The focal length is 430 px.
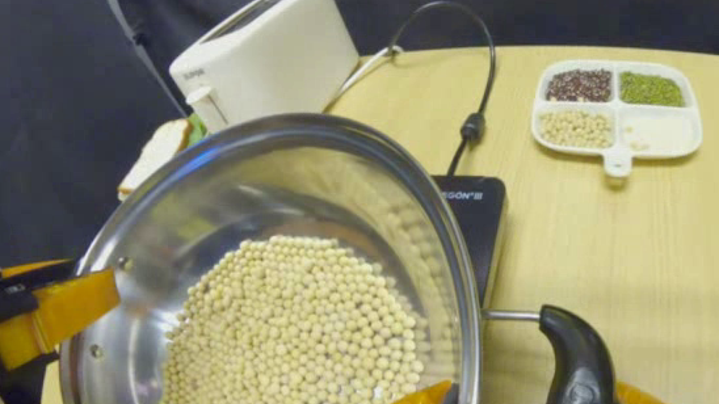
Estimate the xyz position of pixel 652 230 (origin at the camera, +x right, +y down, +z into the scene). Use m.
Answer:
(0.214, 0.023, 0.253)

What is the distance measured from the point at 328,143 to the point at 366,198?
0.039m

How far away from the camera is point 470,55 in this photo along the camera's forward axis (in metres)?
0.509

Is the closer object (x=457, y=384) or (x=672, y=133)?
(x=457, y=384)

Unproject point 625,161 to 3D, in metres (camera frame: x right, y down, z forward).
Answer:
(0.210, -0.040, 0.287)

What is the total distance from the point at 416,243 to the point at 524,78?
1.138 ft

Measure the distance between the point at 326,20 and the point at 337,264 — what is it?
15.46 inches

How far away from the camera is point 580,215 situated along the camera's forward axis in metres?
0.290

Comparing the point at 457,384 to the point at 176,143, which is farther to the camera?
the point at 176,143

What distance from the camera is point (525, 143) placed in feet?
1.198

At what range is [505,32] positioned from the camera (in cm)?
56.8

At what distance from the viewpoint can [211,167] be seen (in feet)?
0.864

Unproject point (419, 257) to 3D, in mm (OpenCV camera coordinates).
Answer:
(27, 29, 188)

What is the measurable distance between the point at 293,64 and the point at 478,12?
0.303 meters

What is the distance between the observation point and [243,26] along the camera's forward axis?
44.3cm

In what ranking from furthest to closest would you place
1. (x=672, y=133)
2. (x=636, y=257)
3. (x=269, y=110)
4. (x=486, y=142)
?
(x=269, y=110)
(x=486, y=142)
(x=672, y=133)
(x=636, y=257)

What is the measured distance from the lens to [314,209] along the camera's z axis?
0.260 m

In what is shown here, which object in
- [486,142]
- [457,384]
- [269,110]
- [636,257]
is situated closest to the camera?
[457,384]

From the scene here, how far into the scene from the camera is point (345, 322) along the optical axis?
225 mm

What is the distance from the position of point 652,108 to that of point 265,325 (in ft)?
1.261

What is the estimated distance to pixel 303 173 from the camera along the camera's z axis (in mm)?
249

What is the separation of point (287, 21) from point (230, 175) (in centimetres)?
26.6
